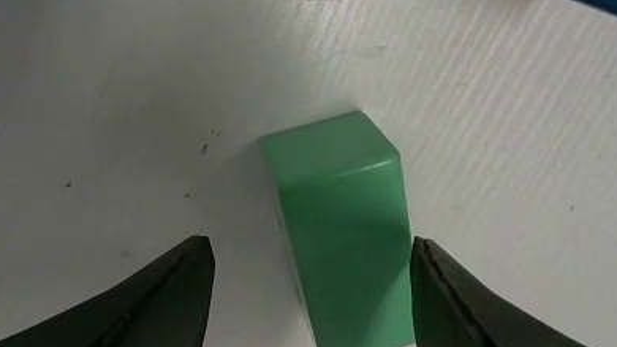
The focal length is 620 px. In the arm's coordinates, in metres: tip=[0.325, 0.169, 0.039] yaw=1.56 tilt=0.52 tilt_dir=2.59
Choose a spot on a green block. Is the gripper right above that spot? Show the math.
Green block: pixel (337, 170)
Where the gripper would land: (309, 252)
Gap right in the image ≈ 0.008 m
Gap up in the image ≈ 0.020 m
Image right, in the arm's axes = (cos(yaw), sin(yaw)) = (cos(1.56), sin(1.56)) = (0.011, 1.000)
Image up, in the arm's axes = (-sin(yaw), cos(yaw)) = (-1.000, 0.011)
Move = gap right × image right + gap up × image up = 0.008 × (0.011, 1.000) + 0.020 × (-1.000, 0.011) = (-0.020, 0.008) m
Target = tip + move = (0.325, 0.169) + (-0.020, 0.008) = (0.305, 0.177) m
Length of the move = √((-0.020)² + 0.008²) = 0.022 m
Lined up (within 0.02 m)? 0.022 ≥ 0.02, so no
